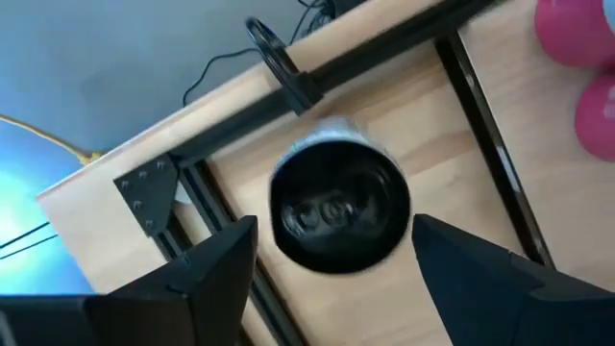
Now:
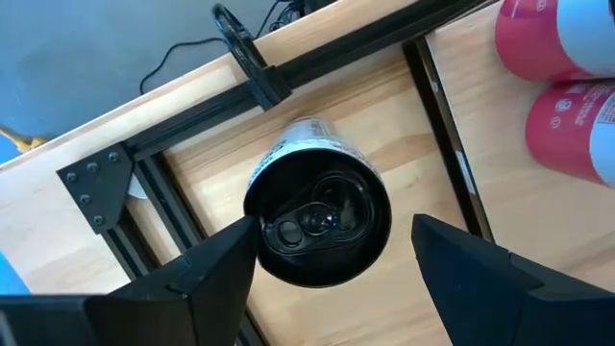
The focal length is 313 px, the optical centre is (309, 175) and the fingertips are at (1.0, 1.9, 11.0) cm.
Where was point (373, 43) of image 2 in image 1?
[402, 43]
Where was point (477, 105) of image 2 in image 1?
[517, 97]
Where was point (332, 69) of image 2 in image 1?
[363, 71]
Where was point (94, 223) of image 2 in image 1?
[146, 227]
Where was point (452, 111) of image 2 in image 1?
[489, 106]
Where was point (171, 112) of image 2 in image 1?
[210, 123]
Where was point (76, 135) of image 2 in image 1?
[128, 147]
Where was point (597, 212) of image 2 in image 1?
out of view
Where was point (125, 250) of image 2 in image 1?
[173, 252]
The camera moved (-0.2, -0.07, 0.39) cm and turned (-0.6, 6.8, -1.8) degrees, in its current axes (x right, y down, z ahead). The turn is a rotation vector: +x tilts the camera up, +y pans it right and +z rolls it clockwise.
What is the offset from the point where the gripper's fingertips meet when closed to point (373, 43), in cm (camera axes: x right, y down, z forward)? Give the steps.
Match in image 1: (402, 43)
Lens distortion: small
With the camera's turn undone = (402, 43) rotated by (0.6, -6.8, 1.8) degrees = (367, 45)
Disparity in x = 367 - 373 = -6 px, too small to triangulate
Estimated depth ~ 22.0 cm
Right of the camera = (x - centre x) * depth / focal length = (373 - 309) * 22.0 / 313 = 4.5 cm
Down from the camera = (y - centre y) * depth / focal length = (43 - 175) * 22.0 / 313 = -9.3 cm
From the fingertips = (right, down, depth) - fingertips = (4.5, -9.3, 22.0) - (1.0, 1.9, 11.0) = (3.5, -11.2, 11.0) cm
Between the fingers? no
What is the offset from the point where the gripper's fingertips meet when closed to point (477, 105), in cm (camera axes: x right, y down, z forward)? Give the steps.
Match in image 1: (517, 97)
Lens distortion: small
With the camera's turn undone = (517, 97) rotated by (0.6, -6.8, 1.8) degrees = (470, 104)
Disparity in x = 470 - 477 = -7 px, too small to triangulate
Estimated depth ~ 20.6 cm
Right of the camera = (x - centre x) * depth / focal length = (477 - 309) * 20.6 / 313 = 11.1 cm
Down from the camera = (y - centre y) * depth / focal length = (105 - 175) * 20.6 / 313 = -4.6 cm
From the fingertips = (right, down, depth) - fingertips = (11.1, -4.6, 20.6) - (1.0, 1.9, 11.0) = (10.1, -6.5, 9.6) cm
Between the fingers? no
